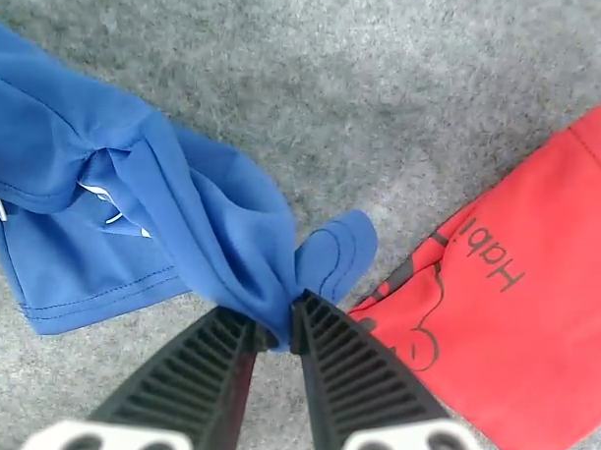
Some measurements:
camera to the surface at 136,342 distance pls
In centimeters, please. 25.9 cm
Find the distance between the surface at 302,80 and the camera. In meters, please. 0.228 m
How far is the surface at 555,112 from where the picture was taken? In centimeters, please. 23.9 cm
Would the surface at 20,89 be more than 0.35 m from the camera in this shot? no
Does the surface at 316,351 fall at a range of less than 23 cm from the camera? yes
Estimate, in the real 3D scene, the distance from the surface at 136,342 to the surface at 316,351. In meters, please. 0.188 m
